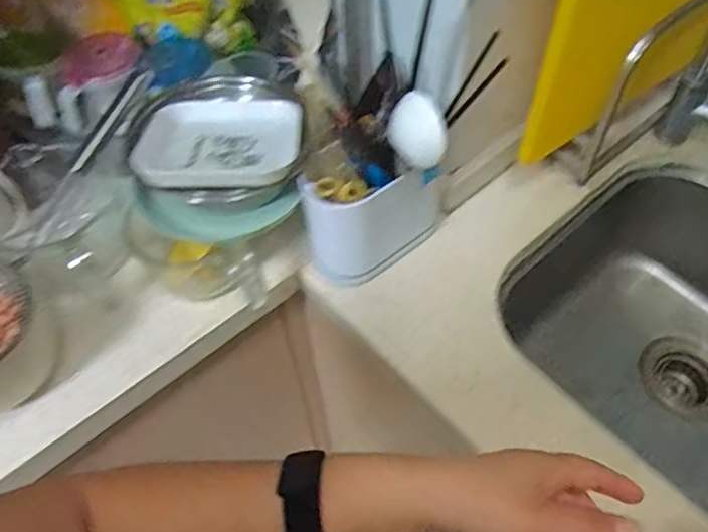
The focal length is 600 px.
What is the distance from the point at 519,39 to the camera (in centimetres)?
60.4

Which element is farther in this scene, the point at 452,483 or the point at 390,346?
the point at 390,346

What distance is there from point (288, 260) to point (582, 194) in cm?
36.4

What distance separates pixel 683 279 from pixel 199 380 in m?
0.705

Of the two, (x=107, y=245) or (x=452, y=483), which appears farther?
(x=107, y=245)

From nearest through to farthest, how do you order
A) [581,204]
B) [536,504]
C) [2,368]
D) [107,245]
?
[536,504] → [2,368] → [107,245] → [581,204]

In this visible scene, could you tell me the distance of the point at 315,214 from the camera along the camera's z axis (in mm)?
594

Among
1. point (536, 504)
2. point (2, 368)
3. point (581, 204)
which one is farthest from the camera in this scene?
point (581, 204)

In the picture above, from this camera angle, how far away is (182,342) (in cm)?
62.6

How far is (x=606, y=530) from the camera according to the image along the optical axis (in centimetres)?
33.1

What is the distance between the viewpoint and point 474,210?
711 millimetres

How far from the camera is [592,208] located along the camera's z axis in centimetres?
74.7

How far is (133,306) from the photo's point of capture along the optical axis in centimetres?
65.2

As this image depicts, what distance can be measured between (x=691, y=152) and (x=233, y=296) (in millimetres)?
590

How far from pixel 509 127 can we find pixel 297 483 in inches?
19.32

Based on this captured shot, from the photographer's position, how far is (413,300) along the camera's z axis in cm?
64.5

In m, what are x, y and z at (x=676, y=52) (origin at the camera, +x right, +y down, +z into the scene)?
(0.384, -0.254, 0.698)

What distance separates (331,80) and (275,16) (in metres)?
0.121

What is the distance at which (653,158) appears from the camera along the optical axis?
29.43 inches

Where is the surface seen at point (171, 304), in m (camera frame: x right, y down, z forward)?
(-0.199, 0.041, 0.656)

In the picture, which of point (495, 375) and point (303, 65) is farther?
point (303, 65)

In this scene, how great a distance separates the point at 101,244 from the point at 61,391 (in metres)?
0.149

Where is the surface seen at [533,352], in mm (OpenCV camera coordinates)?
(251, 120, 839)
